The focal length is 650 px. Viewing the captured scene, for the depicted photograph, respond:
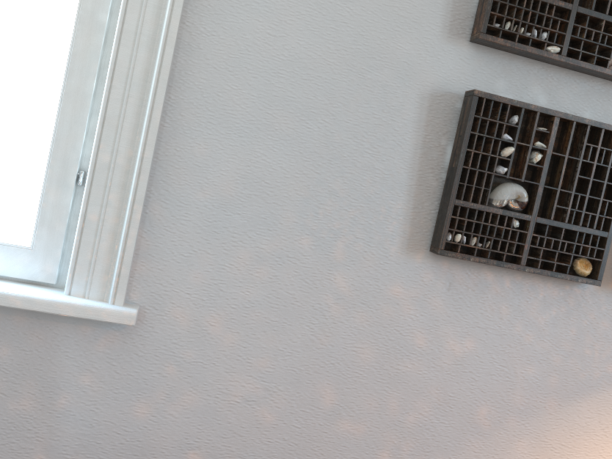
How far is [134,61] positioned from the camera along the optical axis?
1.48 m

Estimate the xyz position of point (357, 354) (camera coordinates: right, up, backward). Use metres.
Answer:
(0.13, -0.31, -1.63)

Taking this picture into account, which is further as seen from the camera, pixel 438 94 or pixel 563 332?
pixel 563 332

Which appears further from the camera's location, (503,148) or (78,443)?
(503,148)

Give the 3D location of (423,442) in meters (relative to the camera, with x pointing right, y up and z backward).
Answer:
(0.30, -0.55, -1.68)

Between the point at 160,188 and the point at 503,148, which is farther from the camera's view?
the point at 503,148

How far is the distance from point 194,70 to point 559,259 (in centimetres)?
105

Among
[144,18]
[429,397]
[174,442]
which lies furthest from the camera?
[429,397]

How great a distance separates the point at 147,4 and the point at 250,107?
32 cm

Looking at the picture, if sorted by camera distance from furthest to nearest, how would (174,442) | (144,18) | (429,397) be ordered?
(429,397), (174,442), (144,18)

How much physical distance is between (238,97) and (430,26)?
1.69 ft

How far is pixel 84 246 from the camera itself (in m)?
1.49

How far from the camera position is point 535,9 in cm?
160

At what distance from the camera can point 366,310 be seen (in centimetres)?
163

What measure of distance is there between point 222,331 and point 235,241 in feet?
0.72

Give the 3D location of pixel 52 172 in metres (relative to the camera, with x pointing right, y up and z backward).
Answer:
(-0.58, 0.13, -1.52)

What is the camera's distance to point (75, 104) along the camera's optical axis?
1.51 meters

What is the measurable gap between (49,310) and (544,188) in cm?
124

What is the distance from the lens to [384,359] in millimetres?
1648

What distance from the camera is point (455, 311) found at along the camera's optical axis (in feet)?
5.49

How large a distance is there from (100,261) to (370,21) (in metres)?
0.85

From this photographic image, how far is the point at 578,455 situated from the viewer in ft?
5.80

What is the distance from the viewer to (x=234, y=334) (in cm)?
158
